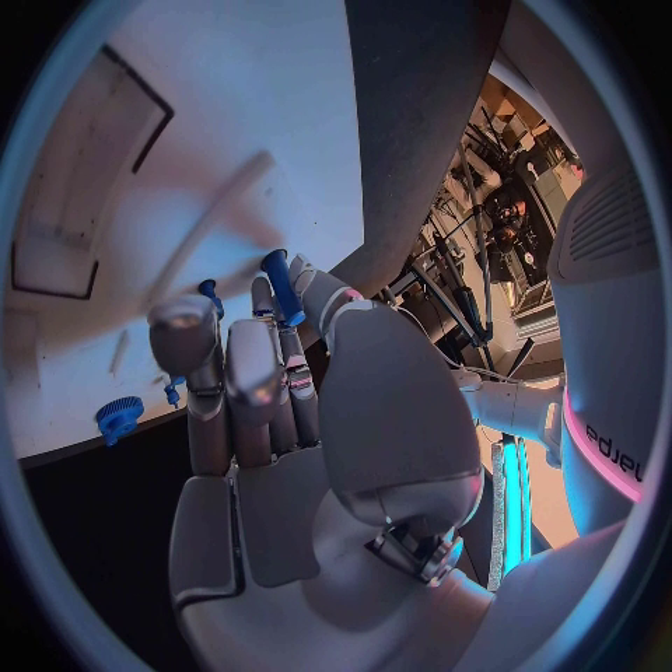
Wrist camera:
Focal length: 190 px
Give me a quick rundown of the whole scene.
A grey robot hand is reaching over a white table with a few blue plastic parts on and around it, including a gear and some peg-like pieces. Black corner markings are visible on the tabletop. Off to the right there's a cluttered background with dark equipment, plus part of a pale robot body with a pink glowing band.
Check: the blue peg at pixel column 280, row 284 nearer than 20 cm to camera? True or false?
True.
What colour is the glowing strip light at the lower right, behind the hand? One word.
Cyan
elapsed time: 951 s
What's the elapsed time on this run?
951 s
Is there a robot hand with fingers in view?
Yes, there is.
